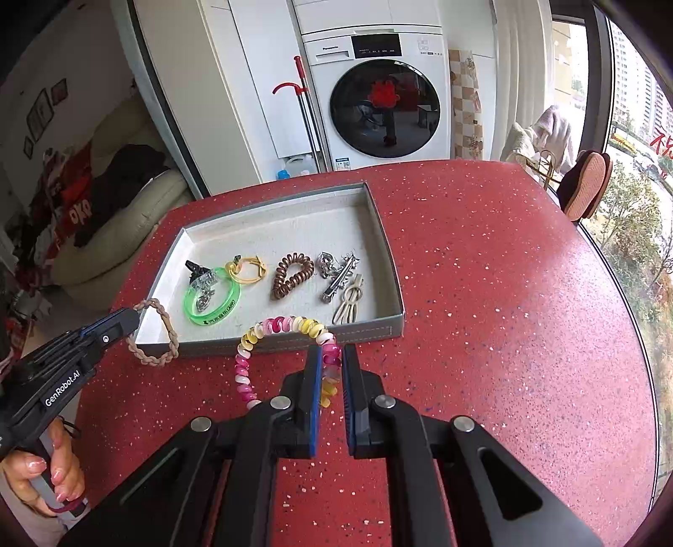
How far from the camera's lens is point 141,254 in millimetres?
418

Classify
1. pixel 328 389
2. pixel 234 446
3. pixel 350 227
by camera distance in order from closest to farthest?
pixel 234 446 → pixel 328 389 → pixel 350 227

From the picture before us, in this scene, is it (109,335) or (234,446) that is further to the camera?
(109,335)

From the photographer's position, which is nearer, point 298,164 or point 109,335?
point 109,335

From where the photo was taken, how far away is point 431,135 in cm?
99.9

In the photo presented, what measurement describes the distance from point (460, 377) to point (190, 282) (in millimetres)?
317

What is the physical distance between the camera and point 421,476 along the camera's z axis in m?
0.045

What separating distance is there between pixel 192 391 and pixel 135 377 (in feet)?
0.350

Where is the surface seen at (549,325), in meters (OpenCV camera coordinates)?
(0.218, 0.038, 0.187)

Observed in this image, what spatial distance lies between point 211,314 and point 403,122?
45.21 inches

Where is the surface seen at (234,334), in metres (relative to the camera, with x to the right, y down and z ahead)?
(-0.098, 0.048, 0.253)

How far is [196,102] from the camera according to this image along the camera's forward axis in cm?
68.1

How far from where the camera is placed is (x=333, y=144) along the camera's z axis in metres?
1.090

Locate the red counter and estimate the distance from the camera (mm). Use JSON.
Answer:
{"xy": [504, 315], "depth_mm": 208}

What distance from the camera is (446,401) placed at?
17.6 cm

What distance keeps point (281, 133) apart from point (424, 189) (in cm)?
102.3

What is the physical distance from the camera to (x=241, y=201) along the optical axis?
0.439 m

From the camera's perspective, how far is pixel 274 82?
87.2cm
